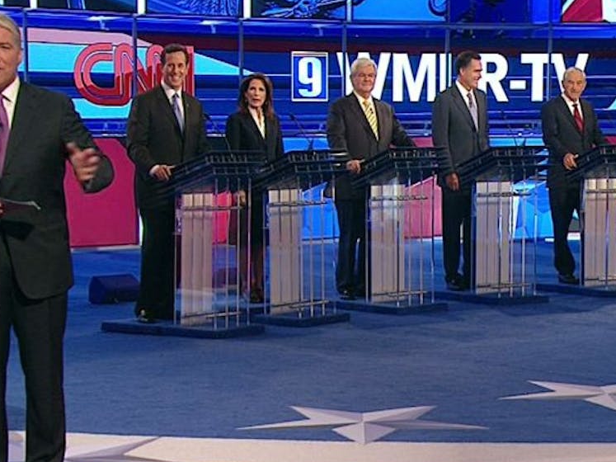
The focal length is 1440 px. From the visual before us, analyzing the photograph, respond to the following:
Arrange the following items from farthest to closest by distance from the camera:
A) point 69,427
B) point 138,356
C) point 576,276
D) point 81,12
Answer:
point 81,12
point 576,276
point 138,356
point 69,427

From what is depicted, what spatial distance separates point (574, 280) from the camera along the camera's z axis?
1002 centimetres

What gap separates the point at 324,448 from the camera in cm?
494

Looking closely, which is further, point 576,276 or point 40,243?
point 576,276

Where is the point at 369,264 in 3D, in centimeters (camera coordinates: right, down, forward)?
(37, 21, 883)

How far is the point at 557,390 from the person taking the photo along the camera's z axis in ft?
19.8

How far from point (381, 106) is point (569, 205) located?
1.75 m

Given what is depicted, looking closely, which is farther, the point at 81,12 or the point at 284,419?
the point at 81,12

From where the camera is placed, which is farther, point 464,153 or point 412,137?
point 412,137

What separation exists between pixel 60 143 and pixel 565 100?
6237mm

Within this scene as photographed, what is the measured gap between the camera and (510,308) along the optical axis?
9023mm

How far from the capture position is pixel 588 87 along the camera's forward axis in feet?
47.4

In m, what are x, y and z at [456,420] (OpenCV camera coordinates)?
(0.56, 0.72, 5.44)

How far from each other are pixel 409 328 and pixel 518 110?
6718 millimetres

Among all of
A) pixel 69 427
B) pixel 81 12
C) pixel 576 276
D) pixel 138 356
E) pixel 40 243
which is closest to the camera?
pixel 40 243

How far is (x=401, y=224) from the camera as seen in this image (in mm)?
8827

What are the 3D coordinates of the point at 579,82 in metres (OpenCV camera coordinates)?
(1.86, -1.02, 9.82)

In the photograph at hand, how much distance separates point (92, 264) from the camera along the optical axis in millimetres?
11838

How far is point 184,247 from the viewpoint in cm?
764

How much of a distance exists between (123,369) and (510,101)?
27.7 ft

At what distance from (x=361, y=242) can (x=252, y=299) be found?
2.57ft

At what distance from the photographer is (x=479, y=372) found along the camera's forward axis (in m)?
6.57

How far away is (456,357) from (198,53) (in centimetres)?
701
